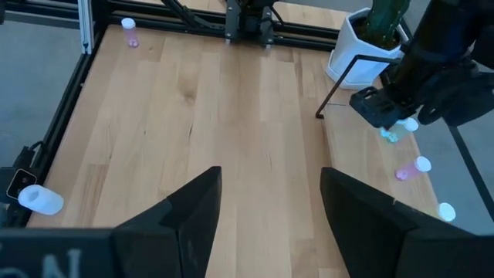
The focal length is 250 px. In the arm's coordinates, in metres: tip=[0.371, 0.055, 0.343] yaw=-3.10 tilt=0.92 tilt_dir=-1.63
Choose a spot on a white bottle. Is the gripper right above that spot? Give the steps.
White bottle: pixel (42, 200)
Spot straight below the gripper: (224, 259)
Offset right in the image ≈ -0.273 m
Offset up in the image ≈ 0.068 m
Image right, in the arm's axes = (cos(yaw), sin(yaw)) = (cos(-3.10), sin(-3.10)) = (-0.999, -0.042)
Image up, in the arm's axes = (-sin(yaw), cos(yaw)) = (0.042, -0.999)
Move = offset right × image right + offset up × image up = -0.273 × (-0.999, -0.042) + 0.068 × (0.042, -0.999) = (0.276, -0.056) m
New position = tip + move = (0.371, 0.055) + (0.276, -0.056) = (0.647, -0.001) m
Distance to move = √(0.276² + (-0.056)²) = 0.282 m
Lined up (within 0.02 m)? 0.282 ≥ 0.02, so no
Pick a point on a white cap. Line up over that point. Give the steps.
White cap: pixel (446, 211)
Spot straight below the gripper: (224, 259)
Offset right in the image ≈ 0.341 m
Offset up in the image ≈ 0.061 m
Image right, in the arm's axes = (cos(yaw), sin(yaw)) = (cos(-3.10), sin(-3.10)) = (-0.999, -0.042)
Image up, in the arm's axes = (-sin(yaw), cos(yaw)) = (0.042, -0.999)
Move = offset right × image right + offset up × image up = 0.341 × (-0.999, -0.042) + 0.061 × (0.042, -0.999) = (-0.338, -0.075) m
New position = tip + move = (0.371, 0.055) + (-0.338, -0.075) = (0.033, -0.020) m
Distance to move = √((-0.338)² + (-0.075)²) = 0.346 m
Lined up before the move (within 0.02 m)? 0.346 ≥ 0.02, so no
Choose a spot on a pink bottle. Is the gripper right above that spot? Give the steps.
Pink bottle: pixel (419, 166)
Spot straight below the gripper: (224, 259)
Offset right in the image ≈ 0.323 m
Offset up in the image ≈ 0.138 m
Image right, in the arm's axes = (cos(yaw), sin(yaw)) = (cos(-3.10), sin(-3.10)) = (-0.999, -0.042)
Image up, in the arm's axes = (-sin(yaw), cos(yaw)) = (0.042, -0.999)
Move = offset right × image right + offset up × image up = 0.323 × (-0.999, -0.042) + 0.138 × (0.042, -0.999) = (-0.317, -0.151) m
New position = tip + move = (0.371, 0.055) + (-0.317, -0.151) = (0.054, -0.096) m
Distance to move = √((-0.317)² + (-0.151)²) = 0.351 m
Lined up (within 0.02 m)? 0.351 ≥ 0.02, so no
